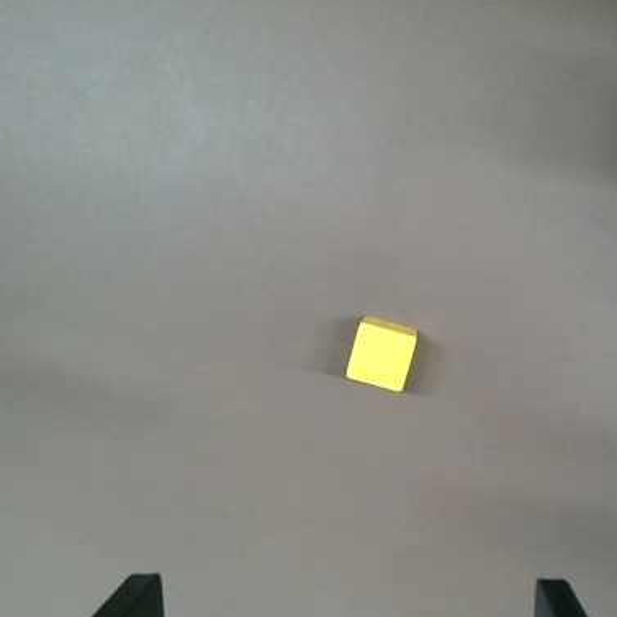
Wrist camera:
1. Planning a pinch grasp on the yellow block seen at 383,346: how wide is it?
4.8 cm.
